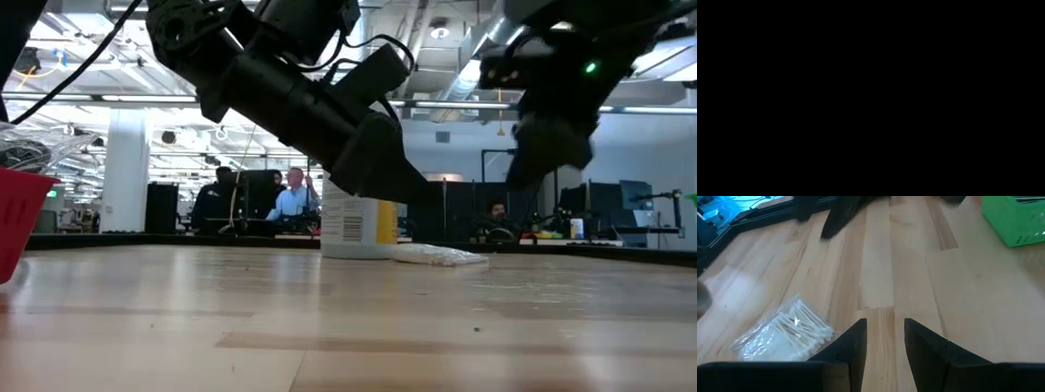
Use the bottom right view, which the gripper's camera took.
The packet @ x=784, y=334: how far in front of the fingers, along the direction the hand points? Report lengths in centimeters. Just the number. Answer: 6.5
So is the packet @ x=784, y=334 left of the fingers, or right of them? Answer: left
